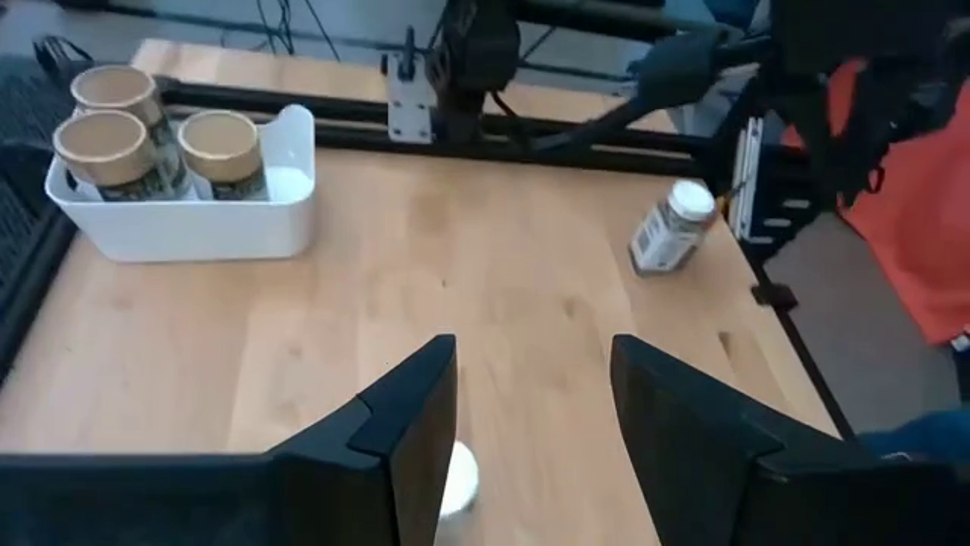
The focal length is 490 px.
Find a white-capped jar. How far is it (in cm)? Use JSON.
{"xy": [669, 235], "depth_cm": 50.8}
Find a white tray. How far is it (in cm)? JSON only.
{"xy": [190, 229], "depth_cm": 41.3}
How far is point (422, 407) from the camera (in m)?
0.073
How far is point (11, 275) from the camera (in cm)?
38.8
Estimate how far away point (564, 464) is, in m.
0.409
